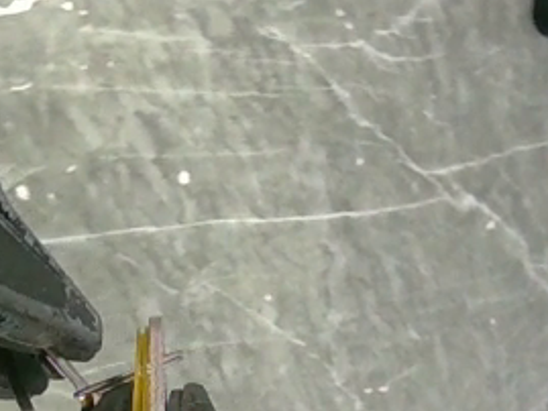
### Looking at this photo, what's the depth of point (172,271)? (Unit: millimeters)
Around 459mm.

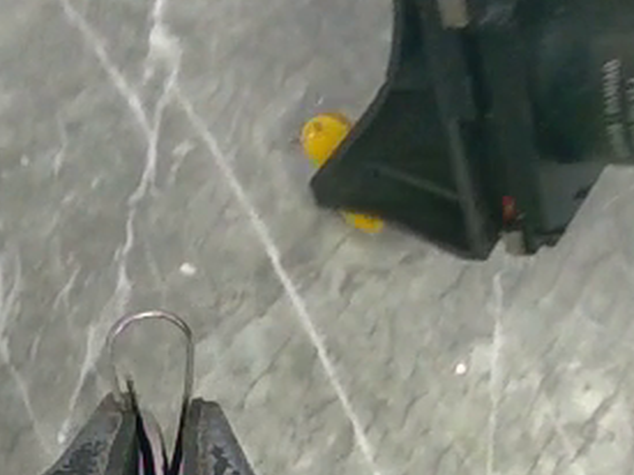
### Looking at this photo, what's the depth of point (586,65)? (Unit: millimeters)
Around 247mm.

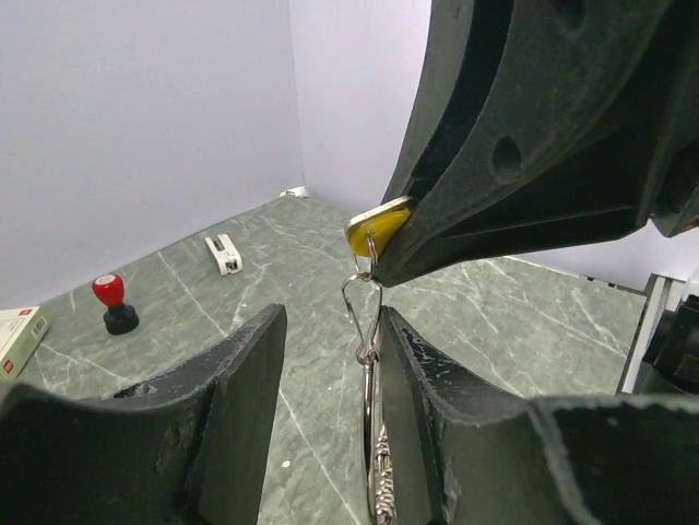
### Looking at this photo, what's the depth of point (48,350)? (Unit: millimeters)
Around 539mm.

